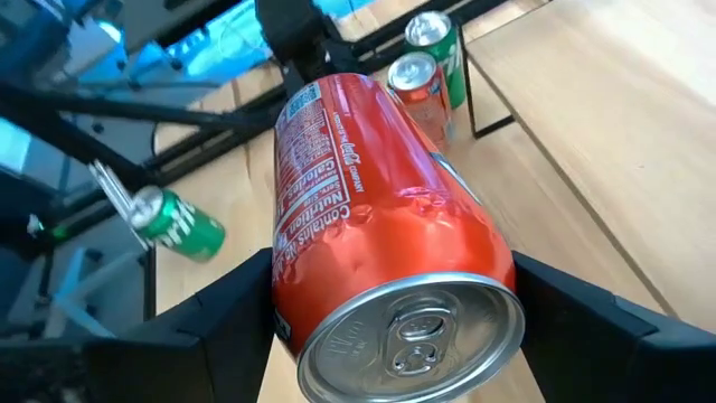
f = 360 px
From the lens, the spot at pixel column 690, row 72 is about 0.265 meters away.
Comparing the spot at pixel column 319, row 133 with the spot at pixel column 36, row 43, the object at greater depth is the spot at pixel column 36, row 43.
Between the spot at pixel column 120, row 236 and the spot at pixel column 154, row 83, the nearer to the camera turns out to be the spot at pixel column 120, row 236.
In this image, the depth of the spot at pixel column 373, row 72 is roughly 0.599 meters.
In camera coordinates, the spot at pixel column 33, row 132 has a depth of 0.486 meters.
